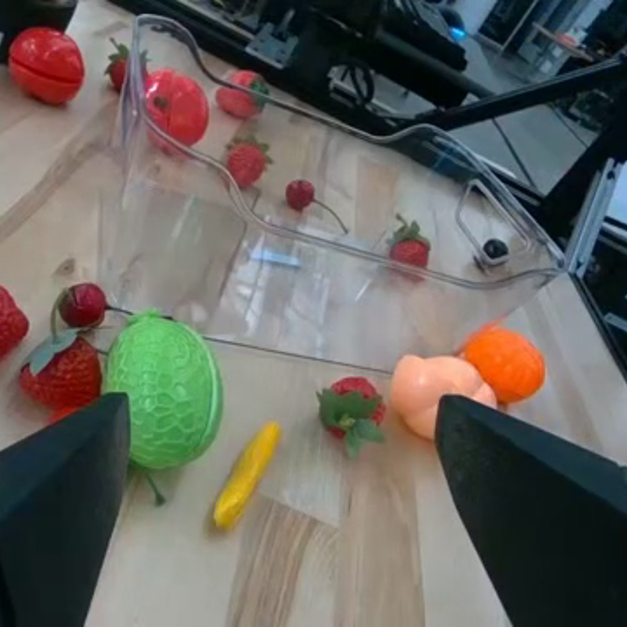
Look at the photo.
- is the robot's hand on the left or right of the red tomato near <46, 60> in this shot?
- Right.
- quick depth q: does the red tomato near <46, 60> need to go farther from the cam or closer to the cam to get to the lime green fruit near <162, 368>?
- Closer.
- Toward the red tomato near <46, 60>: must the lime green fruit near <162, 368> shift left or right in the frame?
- Left.
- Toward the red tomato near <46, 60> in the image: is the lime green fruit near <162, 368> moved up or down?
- Up.
